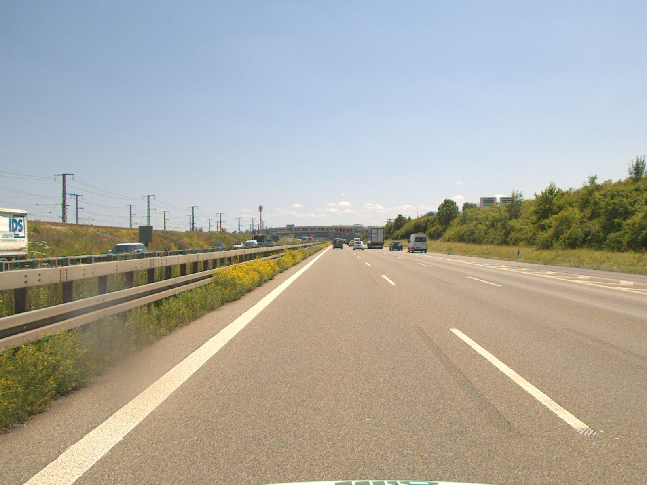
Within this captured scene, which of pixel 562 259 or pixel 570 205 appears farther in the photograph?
pixel 570 205

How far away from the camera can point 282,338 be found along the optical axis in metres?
10.1

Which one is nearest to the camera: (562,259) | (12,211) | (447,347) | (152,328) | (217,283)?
(447,347)

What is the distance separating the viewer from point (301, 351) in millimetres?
8875

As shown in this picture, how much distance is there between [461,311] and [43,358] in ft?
31.4

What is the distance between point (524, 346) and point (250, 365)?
157 inches

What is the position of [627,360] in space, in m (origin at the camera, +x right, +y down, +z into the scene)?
(3.89, 1.44, 8.19)

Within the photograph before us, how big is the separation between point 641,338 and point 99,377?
26.0ft

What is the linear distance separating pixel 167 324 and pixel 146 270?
6.83 ft

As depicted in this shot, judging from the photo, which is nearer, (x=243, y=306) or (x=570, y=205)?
(x=243, y=306)

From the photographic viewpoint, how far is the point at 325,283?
74.9ft

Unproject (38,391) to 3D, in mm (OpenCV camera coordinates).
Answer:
(-2443, 1213, 5715)

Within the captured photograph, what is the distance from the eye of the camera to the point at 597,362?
319 inches

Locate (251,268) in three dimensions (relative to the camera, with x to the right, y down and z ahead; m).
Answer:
(-2.20, 0.77, 20.18)

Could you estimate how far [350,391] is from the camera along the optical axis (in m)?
6.54

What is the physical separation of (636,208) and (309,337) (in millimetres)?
46827

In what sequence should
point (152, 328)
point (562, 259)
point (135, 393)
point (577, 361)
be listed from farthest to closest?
point (562, 259) > point (152, 328) > point (577, 361) > point (135, 393)

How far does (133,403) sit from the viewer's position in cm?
601

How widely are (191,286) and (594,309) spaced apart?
29.1 feet

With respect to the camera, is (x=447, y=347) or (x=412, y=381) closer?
(x=412, y=381)

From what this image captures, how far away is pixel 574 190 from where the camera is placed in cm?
7259

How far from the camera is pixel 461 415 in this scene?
5.56 meters

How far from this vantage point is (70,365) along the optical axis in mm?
6541
